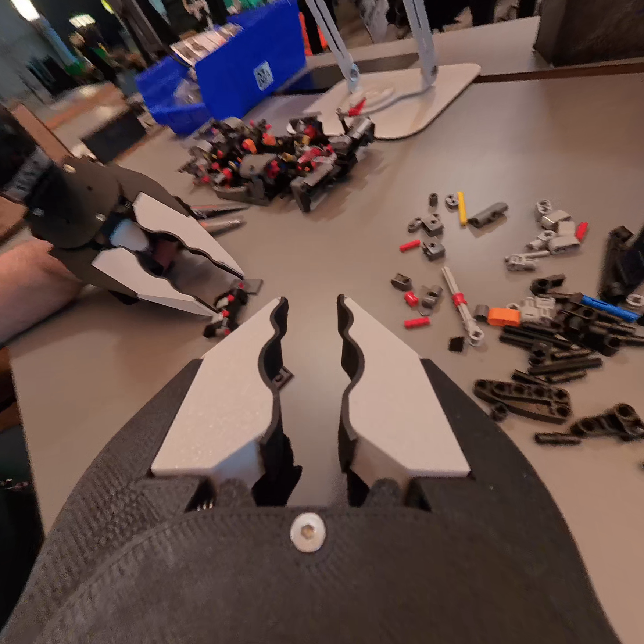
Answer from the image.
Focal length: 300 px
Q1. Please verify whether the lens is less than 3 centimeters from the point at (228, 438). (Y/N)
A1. N

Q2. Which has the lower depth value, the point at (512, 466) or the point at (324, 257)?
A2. point at (512, 466)

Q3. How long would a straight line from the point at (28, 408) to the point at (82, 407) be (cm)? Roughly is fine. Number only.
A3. 7

